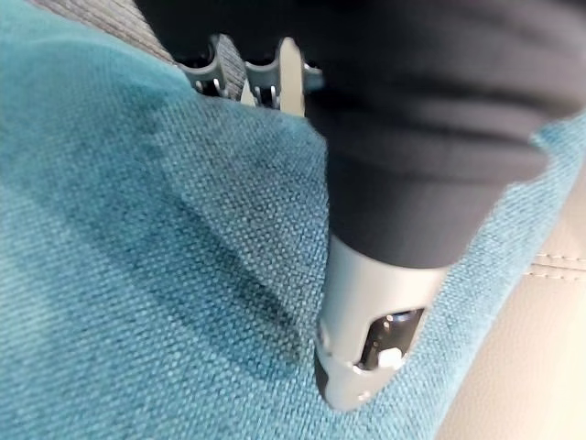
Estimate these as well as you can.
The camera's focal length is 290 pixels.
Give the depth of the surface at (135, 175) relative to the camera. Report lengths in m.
0.122 m.
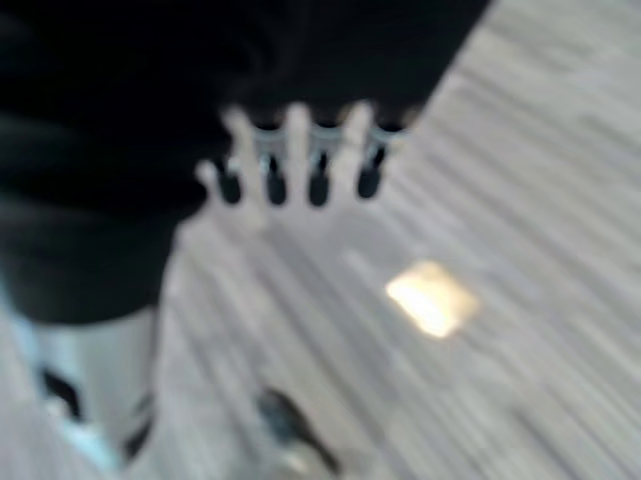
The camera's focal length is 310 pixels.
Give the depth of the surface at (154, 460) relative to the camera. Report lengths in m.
0.593 m.
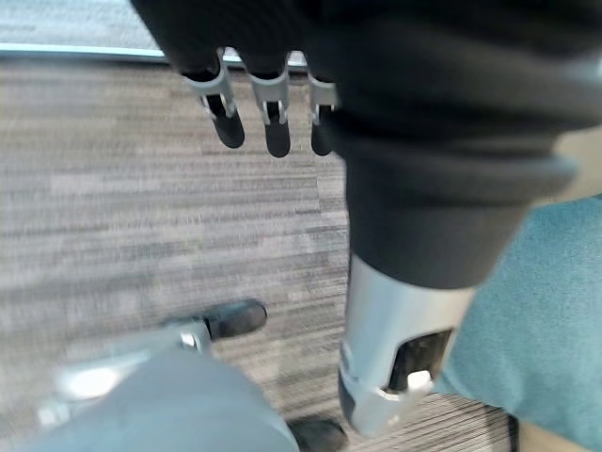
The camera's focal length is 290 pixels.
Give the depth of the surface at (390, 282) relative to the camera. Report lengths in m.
0.066 m.
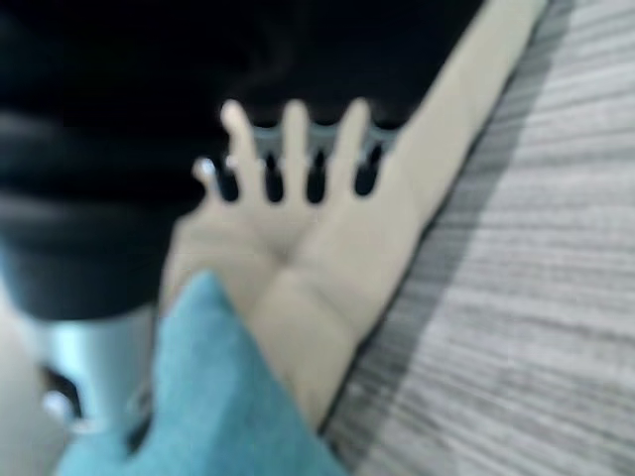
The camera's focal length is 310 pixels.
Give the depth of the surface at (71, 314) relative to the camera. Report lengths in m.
0.071 m.
